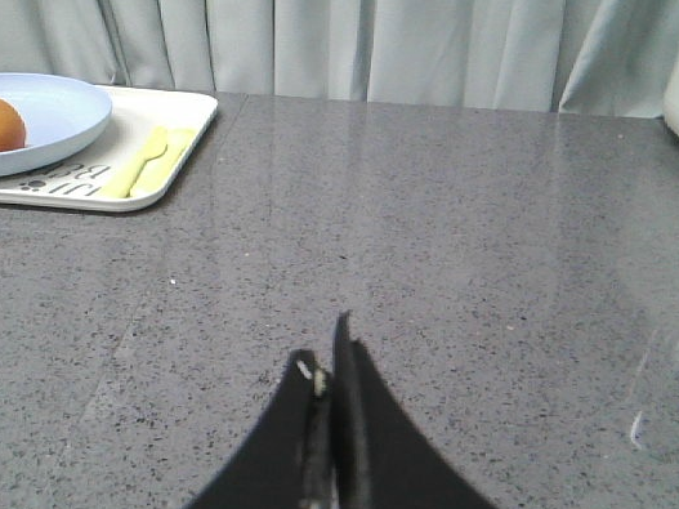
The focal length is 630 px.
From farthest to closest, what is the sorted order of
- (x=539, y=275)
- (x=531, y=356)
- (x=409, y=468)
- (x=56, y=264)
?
(x=539, y=275) → (x=56, y=264) → (x=531, y=356) → (x=409, y=468)

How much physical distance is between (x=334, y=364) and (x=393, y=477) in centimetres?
3.2

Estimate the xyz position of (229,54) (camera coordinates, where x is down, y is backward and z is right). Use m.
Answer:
(-0.233, -0.728, -0.128)

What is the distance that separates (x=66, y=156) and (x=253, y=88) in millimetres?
278

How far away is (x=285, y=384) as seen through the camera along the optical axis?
98mm

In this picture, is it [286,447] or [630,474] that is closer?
[286,447]

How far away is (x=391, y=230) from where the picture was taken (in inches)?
19.10

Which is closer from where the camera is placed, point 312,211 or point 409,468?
point 409,468

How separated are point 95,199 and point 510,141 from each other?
41.7 centimetres

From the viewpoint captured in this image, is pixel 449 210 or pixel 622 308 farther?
pixel 449 210

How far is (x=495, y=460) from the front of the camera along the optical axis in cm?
30.5

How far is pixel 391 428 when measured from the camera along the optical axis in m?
0.09

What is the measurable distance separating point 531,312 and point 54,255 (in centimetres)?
31.4

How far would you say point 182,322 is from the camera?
0.37m

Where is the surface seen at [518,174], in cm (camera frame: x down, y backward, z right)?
(-7.4, -59.2, 16.5)

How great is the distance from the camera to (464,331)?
15.15 inches

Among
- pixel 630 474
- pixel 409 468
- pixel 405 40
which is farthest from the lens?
pixel 405 40

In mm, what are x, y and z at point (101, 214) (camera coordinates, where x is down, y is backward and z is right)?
(-30, -476, -181)

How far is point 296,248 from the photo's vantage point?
454 mm

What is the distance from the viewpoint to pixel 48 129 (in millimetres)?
606

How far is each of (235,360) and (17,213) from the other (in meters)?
0.24

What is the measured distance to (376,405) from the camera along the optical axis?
3.61 inches

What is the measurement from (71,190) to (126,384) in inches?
9.13
